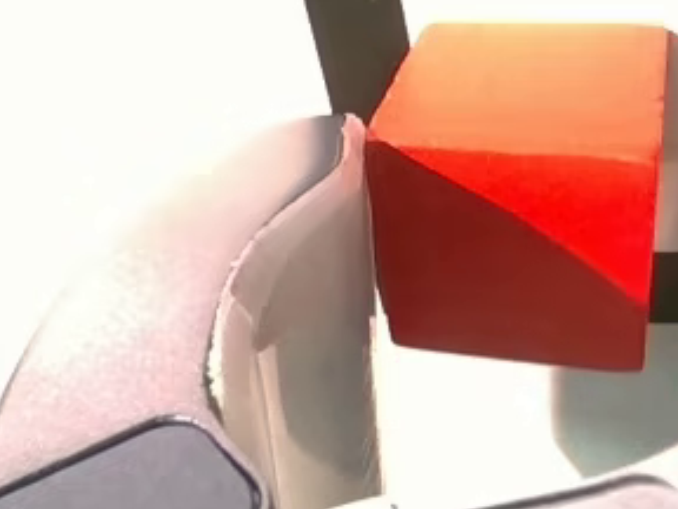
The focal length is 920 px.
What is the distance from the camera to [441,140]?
0.378 feet

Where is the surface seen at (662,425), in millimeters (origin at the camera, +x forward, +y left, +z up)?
(202, -71, -37)

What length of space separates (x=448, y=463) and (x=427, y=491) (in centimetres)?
1.4

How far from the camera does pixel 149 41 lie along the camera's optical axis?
0.179m

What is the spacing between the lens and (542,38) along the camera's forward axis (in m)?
0.144

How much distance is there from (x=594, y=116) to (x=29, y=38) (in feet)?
0.401

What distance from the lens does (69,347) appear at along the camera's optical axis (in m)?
0.084

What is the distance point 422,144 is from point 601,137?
0.87 inches

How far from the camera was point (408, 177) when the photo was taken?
11.7 cm

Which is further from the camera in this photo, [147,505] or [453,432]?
[453,432]

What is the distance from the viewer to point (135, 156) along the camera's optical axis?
199 mm

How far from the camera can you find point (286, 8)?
0.165 metres

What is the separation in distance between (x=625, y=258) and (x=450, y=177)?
0.024 m

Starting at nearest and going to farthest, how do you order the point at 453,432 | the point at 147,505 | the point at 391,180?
1. the point at 147,505
2. the point at 391,180
3. the point at 453,432

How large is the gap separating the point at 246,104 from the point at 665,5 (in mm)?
80

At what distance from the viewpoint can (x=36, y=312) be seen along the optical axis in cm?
24.4

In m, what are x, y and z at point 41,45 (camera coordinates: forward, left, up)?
(0.188, 0.061, 0.043)

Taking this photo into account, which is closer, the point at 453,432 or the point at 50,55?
the point at 50,55

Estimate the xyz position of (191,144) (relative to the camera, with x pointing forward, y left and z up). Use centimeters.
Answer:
(19.2, 3.1, 2.3)

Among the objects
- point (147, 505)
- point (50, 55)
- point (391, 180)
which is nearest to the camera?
point (147, 505)

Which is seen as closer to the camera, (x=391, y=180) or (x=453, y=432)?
(x=391, y=180)

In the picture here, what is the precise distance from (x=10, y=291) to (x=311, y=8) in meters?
0.124

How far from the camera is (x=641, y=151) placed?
10.8 centimetres
